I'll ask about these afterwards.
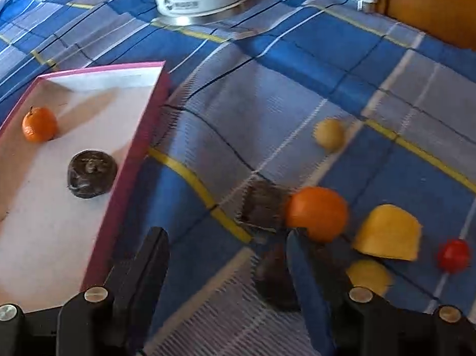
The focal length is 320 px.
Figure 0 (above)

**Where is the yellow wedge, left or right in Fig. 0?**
Right.

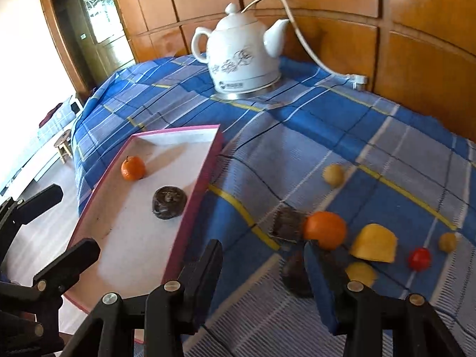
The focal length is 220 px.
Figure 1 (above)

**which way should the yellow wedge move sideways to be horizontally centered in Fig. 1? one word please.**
Left.

